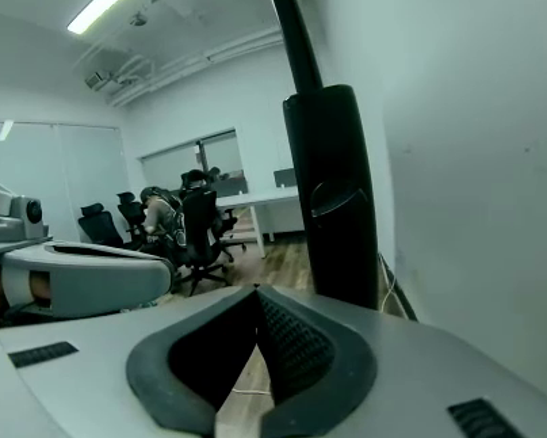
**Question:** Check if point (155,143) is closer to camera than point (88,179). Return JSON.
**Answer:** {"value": false}

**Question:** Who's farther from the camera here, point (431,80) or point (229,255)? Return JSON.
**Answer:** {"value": "point (229,255)"}

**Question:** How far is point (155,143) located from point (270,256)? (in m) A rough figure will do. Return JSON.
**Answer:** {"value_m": 2.9}

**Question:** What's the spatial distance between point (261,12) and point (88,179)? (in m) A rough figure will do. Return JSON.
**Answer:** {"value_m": 3.9}

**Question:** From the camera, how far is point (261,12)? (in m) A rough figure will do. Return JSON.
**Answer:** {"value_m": 2.2}

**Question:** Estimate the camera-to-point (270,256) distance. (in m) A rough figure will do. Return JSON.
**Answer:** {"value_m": 2.6}

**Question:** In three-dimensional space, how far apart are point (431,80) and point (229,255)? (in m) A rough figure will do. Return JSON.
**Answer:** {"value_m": 2.6}

